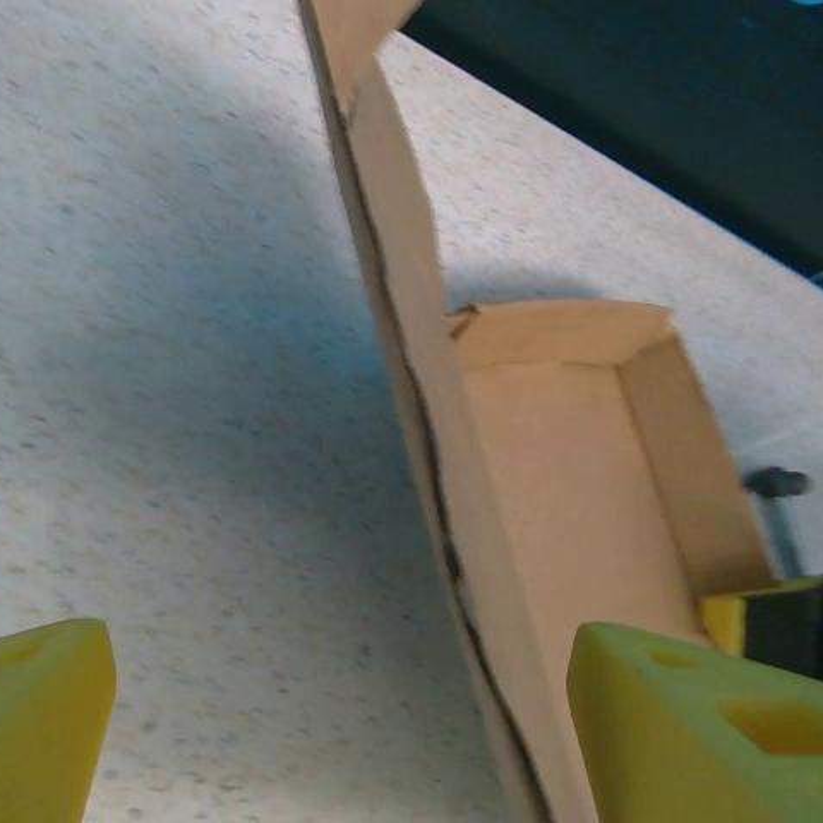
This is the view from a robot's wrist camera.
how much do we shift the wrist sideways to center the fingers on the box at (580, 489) right by 13.8 cm
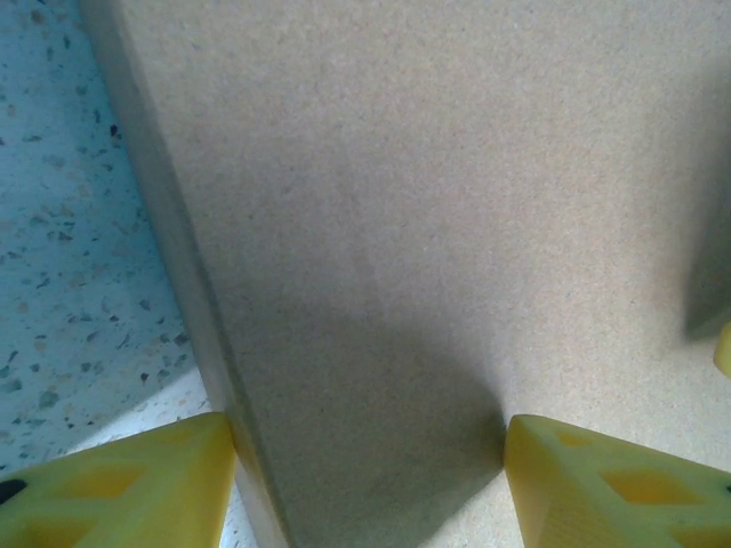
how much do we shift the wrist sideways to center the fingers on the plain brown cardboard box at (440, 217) right by 1.3 cm
